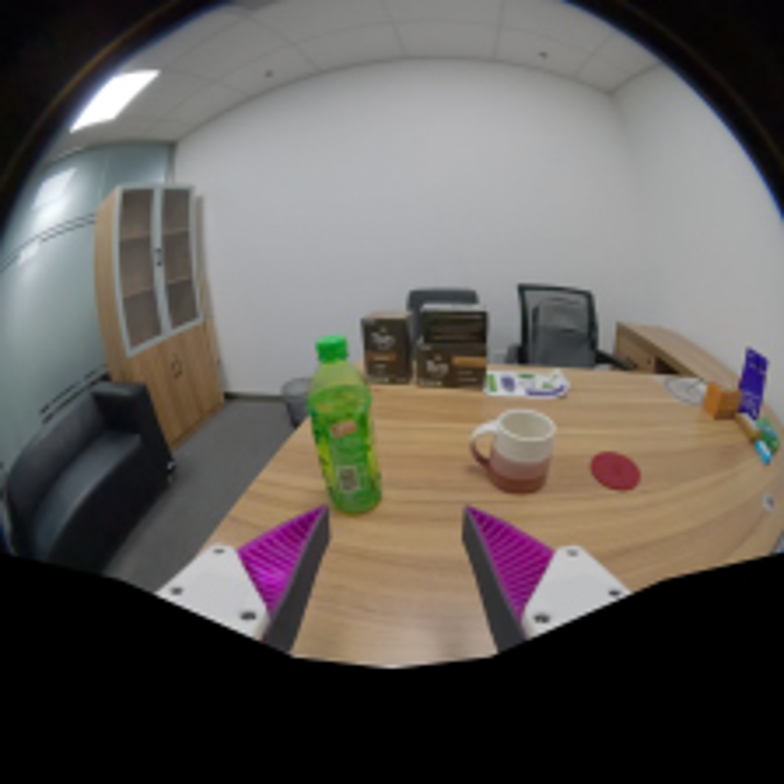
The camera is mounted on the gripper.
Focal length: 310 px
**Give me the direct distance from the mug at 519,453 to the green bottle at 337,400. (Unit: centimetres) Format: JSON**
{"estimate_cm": 20.4}

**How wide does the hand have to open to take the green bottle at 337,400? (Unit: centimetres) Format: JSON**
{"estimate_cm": 5.4}

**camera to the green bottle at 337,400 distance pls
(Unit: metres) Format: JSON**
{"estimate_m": 0.270}

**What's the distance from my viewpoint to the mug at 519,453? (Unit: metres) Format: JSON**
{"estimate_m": 0.315}

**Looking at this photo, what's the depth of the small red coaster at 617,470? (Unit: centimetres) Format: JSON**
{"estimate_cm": 33.6}

